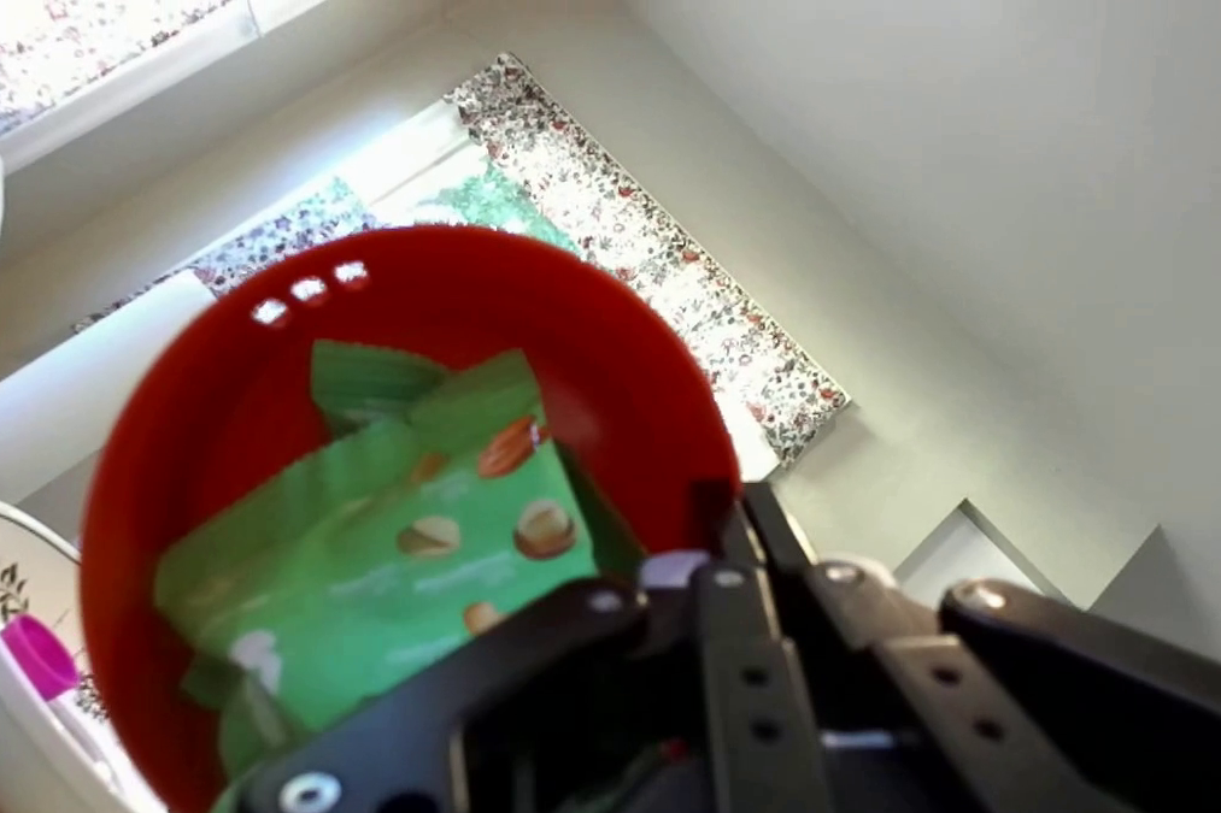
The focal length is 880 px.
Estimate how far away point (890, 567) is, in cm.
213.4
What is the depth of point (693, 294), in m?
2.30
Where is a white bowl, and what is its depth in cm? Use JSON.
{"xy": [74, 802], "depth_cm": 42.6}
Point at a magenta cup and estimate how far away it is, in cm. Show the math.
Pixel: (36, 648)
Edges: (15, 616), (65, 690)
Apparent span = sqrt((65 - 15)^2 + (690 - 616)^2) = 89 px
Actual span ≈ 6.0 cm
Distance from the camera = focal length * actual span / apparent span = 880 * 6.0 / 89 = 59.3 cm
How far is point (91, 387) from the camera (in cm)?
81.3
